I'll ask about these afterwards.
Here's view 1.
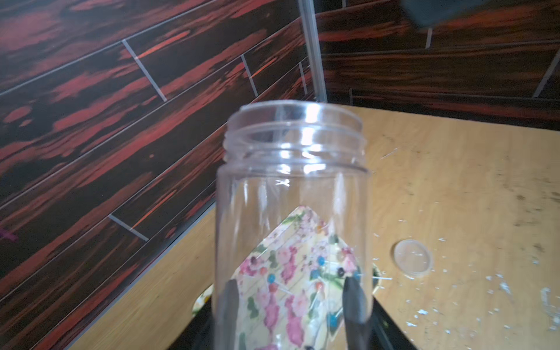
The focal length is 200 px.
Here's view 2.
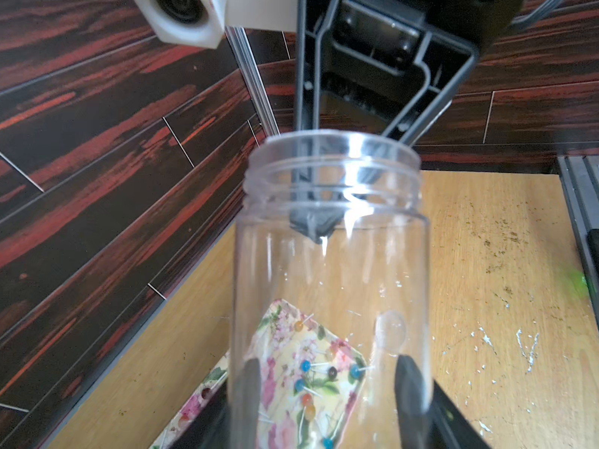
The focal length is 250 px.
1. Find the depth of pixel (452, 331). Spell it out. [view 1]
Ten inches.
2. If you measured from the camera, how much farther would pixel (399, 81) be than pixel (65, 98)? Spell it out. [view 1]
Eleven inches.
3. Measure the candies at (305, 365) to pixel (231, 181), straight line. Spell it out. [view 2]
Twenty-seven inches.
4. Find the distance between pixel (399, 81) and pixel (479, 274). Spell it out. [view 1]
Twenty inches.
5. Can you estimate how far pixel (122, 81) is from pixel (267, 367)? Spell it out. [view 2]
Twenty-two inches.
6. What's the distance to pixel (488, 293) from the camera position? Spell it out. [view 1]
Eleven inches.
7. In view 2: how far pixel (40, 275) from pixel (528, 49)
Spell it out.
Thirty-four inches.
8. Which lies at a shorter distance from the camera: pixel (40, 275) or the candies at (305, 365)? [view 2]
The candies at (305, 365).
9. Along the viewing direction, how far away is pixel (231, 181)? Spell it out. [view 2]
Twenty-seven inches.
